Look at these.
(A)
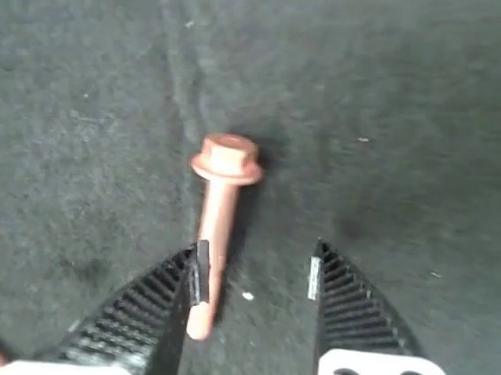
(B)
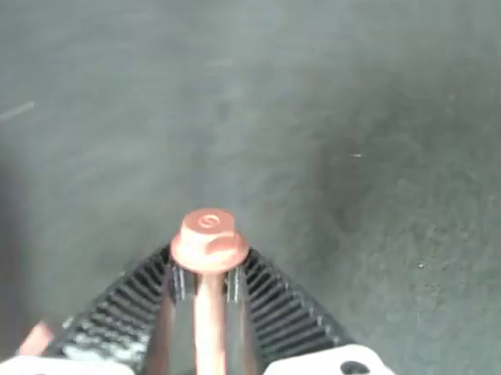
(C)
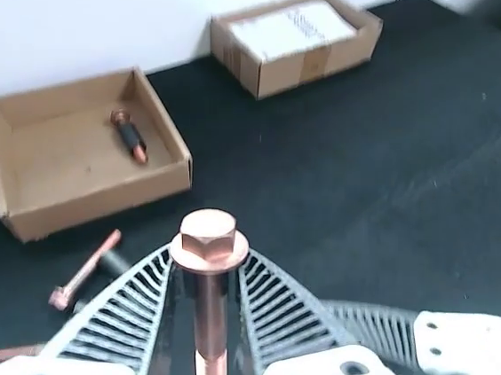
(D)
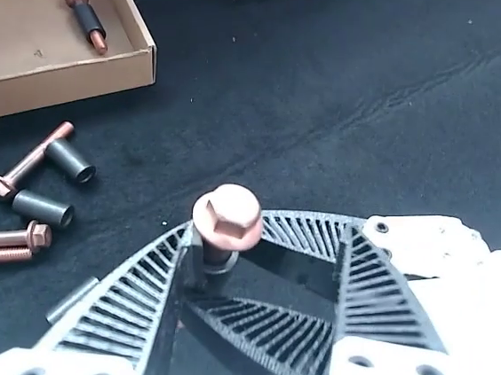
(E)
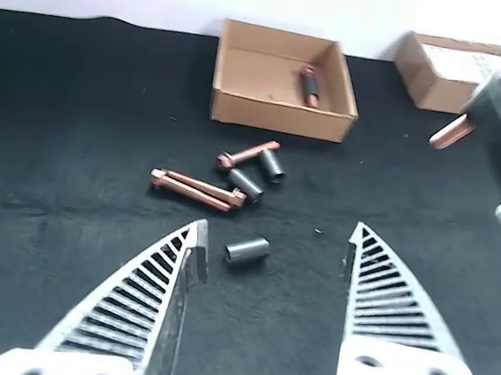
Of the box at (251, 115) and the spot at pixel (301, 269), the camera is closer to the spot at pixel (301, 269).
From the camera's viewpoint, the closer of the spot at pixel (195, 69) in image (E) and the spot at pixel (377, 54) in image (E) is the spot at pixel (195, 69) in image (E).
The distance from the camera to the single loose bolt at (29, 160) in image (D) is 26.6cm.
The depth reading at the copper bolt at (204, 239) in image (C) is 10.8cm.
